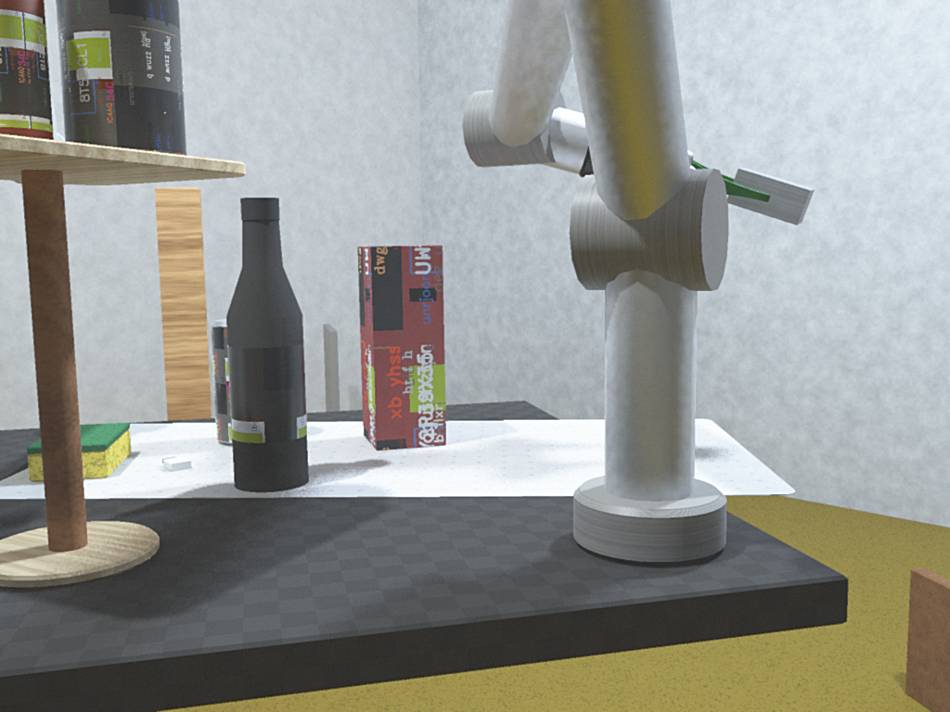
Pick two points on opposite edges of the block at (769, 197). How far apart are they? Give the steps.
True span ≈ 3.6 cm
Edge pixels: (764, 214), (776, 177)
Apparent span = √((776 − 764)² + (214 − 177)²) = 39 px
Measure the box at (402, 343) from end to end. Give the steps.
True span ≈ 19.1 cm
Edge pixels: (400, 246), (406, 448)
Apparent span = √((406 − 400)² + (448 − 246)²) = 202 px
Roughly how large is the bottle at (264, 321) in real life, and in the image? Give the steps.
True span ≈ 23.0 cm
Edge pixels: (259, 198), (271, 491)
Apparent span = √((271 − 259)² + (491 − 198)²) = 293 px
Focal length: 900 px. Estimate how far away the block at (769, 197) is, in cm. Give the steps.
Distance from the camera = focal length × true span / apparent span = 900 × 3.6 / 39 = 83.1 cm
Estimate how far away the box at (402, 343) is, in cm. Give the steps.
Distance from the camera = focal length × true span / apparent span = 900 × 19.1 / 202 = 85.1 cm
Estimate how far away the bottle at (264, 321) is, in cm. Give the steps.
Distance from the camera = focal length × true span / apparent span = 900 × 23.0 / 293 = 70.6 cm
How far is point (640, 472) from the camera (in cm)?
54.9
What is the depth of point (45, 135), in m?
0.531
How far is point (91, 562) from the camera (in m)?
0.535
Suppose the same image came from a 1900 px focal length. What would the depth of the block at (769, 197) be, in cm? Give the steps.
Distance from the camera = focal length × true span / apparent span = 1900 × 3.6 / 39 = 175.4 cm
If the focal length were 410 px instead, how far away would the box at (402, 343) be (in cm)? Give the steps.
Distance from the camera = focal length × true span / apparent span = 410 × 19.1 / 202 = 38.8 cm
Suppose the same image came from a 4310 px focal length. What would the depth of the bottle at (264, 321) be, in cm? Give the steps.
Distance from the camera = focal length × true span / apparent span = 4310 × 23.0 / 293 = 338.3 cm
